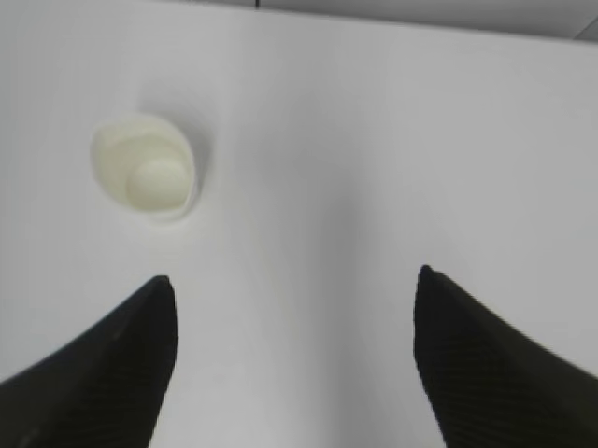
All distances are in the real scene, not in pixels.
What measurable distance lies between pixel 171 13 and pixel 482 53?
300 millimetres

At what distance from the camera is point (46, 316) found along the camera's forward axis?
36.3 centimetres

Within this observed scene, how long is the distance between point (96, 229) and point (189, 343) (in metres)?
0.121

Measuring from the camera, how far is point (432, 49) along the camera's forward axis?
44.7 centimetres

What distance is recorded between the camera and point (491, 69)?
0.449m

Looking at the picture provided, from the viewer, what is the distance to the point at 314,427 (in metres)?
0.367

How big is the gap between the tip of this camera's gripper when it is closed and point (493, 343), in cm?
5.2

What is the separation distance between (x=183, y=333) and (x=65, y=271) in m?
0.107

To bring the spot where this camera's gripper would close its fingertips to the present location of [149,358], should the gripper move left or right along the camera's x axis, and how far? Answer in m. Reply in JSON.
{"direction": "left", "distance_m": 0.031}

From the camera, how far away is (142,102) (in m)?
0.407

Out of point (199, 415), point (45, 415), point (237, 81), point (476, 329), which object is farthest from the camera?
point (237, 81)

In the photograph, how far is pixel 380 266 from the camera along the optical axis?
1.301 ft

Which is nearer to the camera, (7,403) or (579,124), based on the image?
(7,403)

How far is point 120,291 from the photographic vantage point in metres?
0.372

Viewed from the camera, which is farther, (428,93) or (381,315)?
(428,93)

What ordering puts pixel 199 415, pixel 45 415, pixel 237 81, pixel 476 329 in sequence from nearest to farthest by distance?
pixel 45 415 → pixel 476 329 → pixel 199 415 → pixel 237 81

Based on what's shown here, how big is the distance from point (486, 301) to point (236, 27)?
0.336 metres

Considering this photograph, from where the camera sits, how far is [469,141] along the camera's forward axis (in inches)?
16.94

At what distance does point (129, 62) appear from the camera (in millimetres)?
414

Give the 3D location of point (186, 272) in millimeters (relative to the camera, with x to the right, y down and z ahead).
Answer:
(-95, 54, 380)

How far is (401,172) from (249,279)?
0.166 metres

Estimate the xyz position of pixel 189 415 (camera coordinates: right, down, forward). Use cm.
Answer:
(-8.7, 16.3, 36.0)

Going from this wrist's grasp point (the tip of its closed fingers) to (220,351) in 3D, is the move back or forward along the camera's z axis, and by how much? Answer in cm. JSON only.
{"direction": "forward", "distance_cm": 25.0}

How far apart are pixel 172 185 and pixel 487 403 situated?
0.346 metres

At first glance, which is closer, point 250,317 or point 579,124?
point 250,317

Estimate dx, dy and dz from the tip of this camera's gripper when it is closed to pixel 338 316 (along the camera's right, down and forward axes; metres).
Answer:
(0.033, 0.067, 0.264)

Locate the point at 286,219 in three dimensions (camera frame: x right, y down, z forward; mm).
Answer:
(-13, 11, 397)
